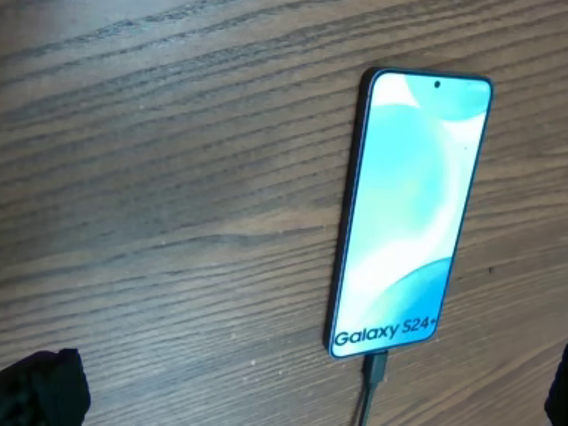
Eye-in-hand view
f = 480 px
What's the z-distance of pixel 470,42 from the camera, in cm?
23.6 centimeters.
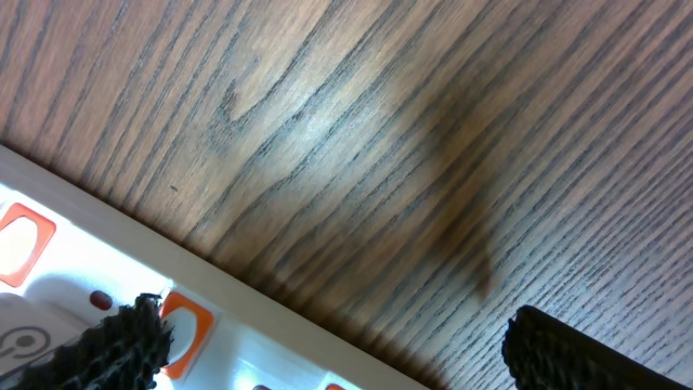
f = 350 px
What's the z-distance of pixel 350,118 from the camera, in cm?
10.4 centimeters.
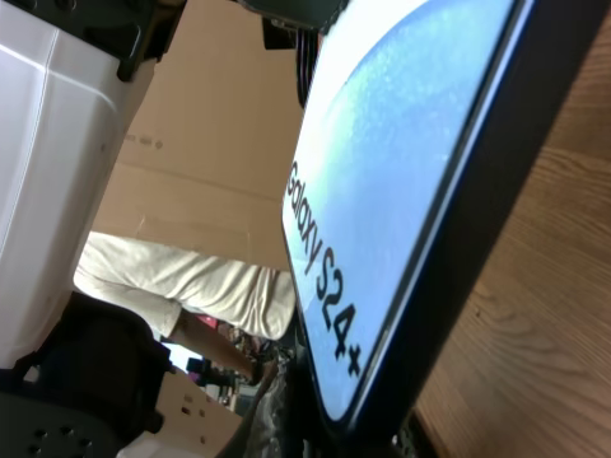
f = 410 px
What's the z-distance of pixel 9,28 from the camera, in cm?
15.9 centimeters.
